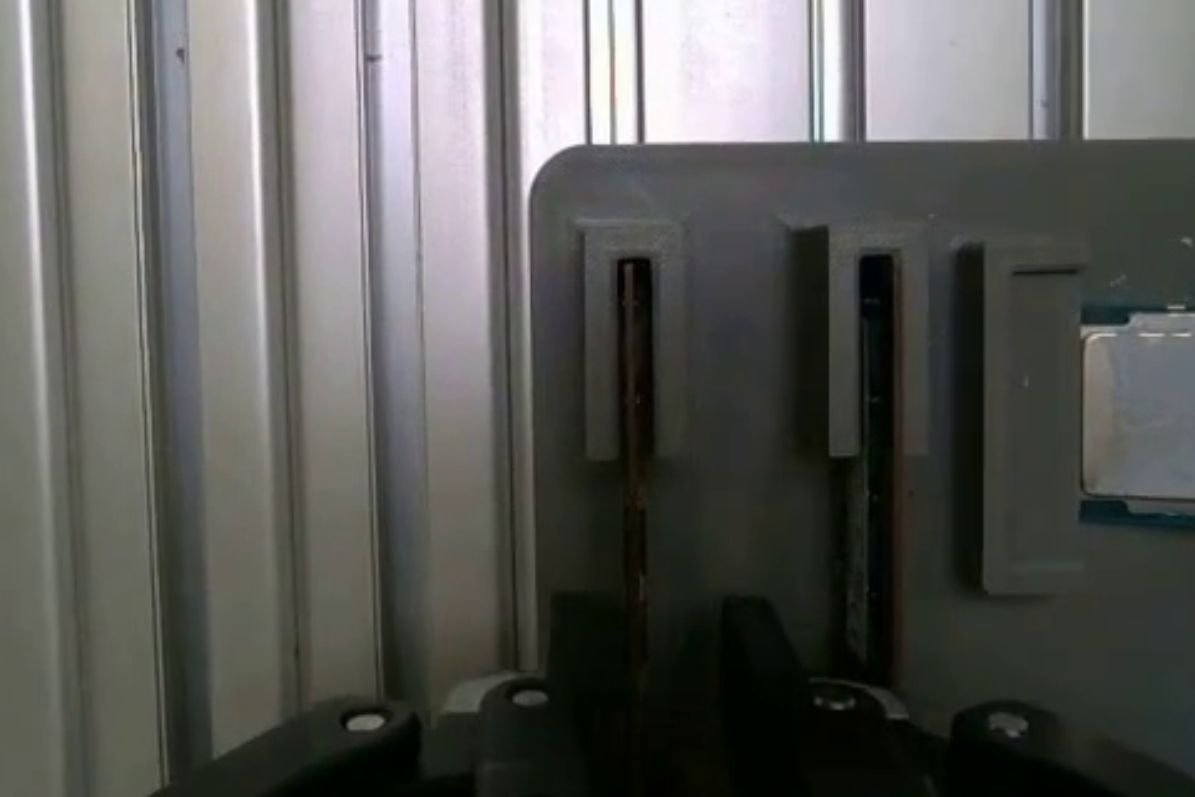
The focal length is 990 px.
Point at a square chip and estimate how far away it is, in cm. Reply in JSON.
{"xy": [1191, 387], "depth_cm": 16.0}
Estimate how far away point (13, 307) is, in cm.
17.4
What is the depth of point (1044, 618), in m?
0.169
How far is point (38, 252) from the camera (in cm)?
17.4
